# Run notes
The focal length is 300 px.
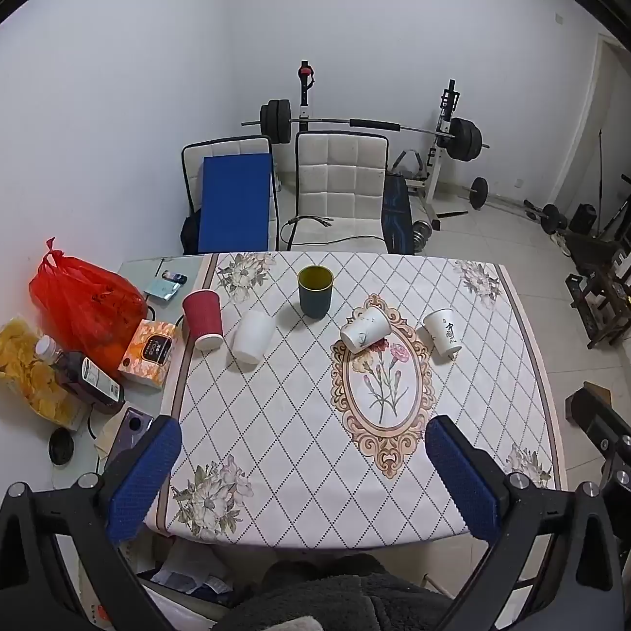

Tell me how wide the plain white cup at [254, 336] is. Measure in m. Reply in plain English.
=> I'd put it at 0.069m.
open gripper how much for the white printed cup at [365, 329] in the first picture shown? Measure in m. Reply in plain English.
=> 0.062m
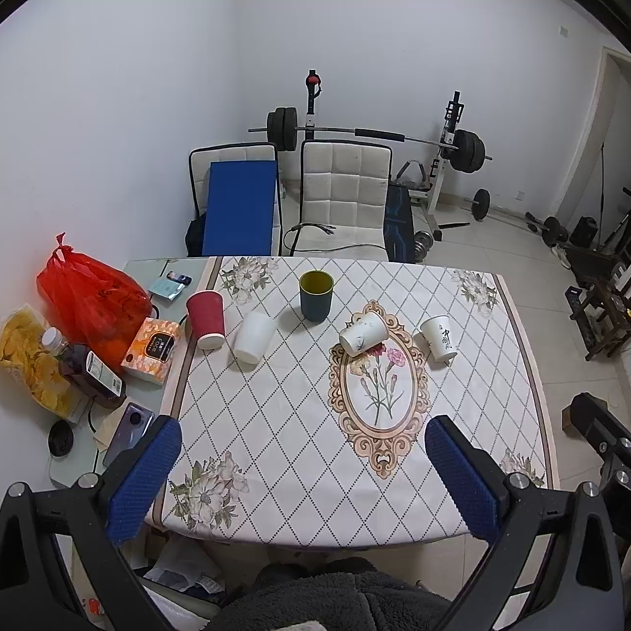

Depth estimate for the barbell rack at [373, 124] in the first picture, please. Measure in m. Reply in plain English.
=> It's 1.558m away.
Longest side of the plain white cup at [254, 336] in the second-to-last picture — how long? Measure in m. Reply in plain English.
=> 0.108m.
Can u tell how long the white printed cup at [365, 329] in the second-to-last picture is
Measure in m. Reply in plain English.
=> Looks like 0.099m.
